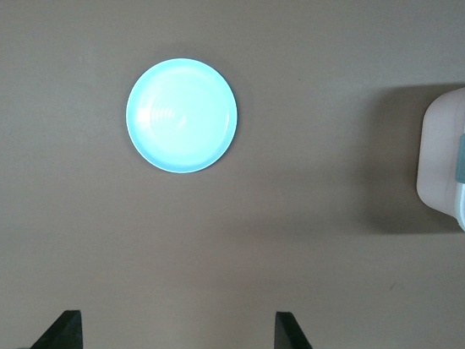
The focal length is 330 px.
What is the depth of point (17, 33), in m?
0.546
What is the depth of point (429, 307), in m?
0.621
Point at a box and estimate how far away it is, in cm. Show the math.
Pixel: (443, 161)
Edges: (441, 95), (441, 212)
Size in pixels = 212 − 95 = 117 px
Real size ≈ 18.3 cm
Depth = focal length × real size / size in pixels = 330 × 18.3 / 117 = 51.6 cm
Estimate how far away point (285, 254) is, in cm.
60.9
